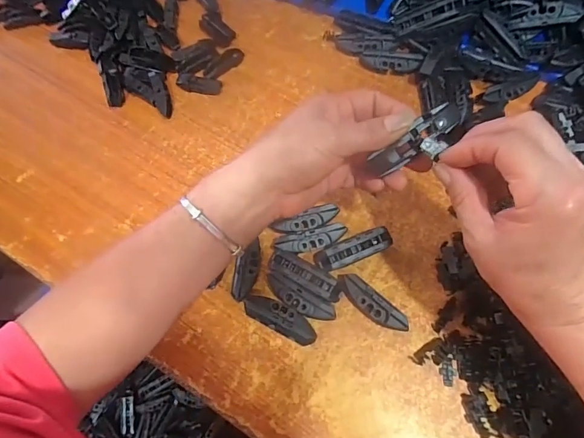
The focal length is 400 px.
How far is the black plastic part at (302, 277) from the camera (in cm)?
37.7
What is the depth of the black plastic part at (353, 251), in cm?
38.7
